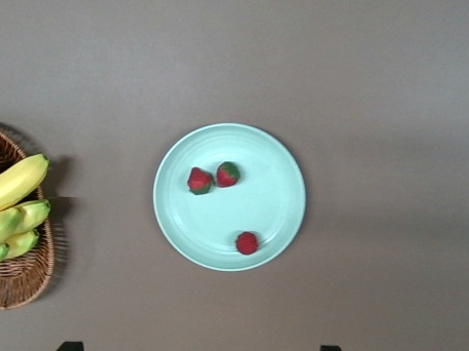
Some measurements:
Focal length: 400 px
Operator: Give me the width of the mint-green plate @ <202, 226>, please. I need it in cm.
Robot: approximately 19.9 cm
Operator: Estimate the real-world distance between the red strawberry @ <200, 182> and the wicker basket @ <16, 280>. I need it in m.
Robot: approximately 0.333 m
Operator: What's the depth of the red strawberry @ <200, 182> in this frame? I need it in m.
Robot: approximately 0.515 m
